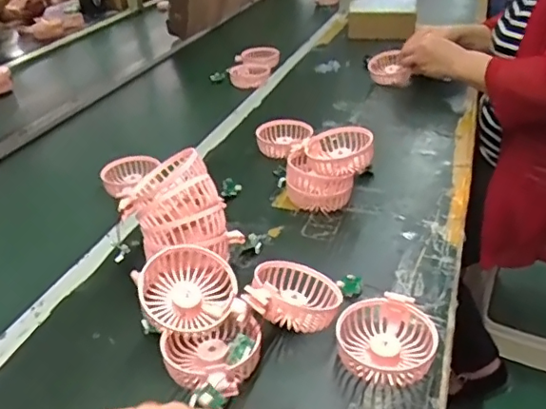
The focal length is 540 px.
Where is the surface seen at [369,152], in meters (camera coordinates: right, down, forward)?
(0.124, -0.067, 0.699)

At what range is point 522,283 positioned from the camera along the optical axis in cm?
149.3

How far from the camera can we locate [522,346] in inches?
48.15

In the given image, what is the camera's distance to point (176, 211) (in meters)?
0.55

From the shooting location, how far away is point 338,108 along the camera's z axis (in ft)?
3.31

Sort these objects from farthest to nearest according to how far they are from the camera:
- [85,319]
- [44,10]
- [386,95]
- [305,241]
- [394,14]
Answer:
1. [44,10]
2. [394,14]
3. [386,95]
4. [305,241]
5. [85,319]

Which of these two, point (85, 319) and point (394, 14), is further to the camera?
point (394, 14)

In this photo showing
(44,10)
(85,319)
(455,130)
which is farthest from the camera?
(44,10)

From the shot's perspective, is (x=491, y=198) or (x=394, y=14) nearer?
(x=491, y=198)

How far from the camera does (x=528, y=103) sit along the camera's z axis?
0.91m

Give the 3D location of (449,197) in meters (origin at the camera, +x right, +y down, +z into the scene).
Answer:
(0.241, -0.010, 0.742)

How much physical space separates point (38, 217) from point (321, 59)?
840 millimetres

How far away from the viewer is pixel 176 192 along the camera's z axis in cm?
55.5

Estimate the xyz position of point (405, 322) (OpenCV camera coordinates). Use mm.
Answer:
(129, 115, 529)

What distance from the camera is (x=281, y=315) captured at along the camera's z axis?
1.712 feet

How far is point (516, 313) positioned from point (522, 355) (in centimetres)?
34.5

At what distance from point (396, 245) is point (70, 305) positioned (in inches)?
14.78

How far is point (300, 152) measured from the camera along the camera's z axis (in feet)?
2.40

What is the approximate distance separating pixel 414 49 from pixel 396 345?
2.401ft

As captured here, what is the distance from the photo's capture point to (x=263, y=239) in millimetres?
671

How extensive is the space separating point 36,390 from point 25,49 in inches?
62.69

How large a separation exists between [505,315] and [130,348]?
1308 mm

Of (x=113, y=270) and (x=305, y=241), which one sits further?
(x=305, y=241)
